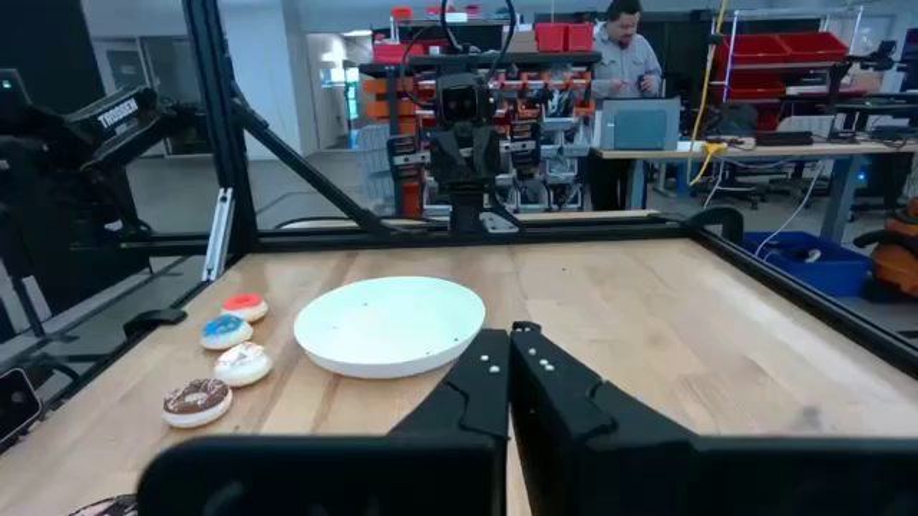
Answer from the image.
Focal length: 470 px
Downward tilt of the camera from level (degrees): 21 degrees
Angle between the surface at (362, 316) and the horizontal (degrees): 5 degrees
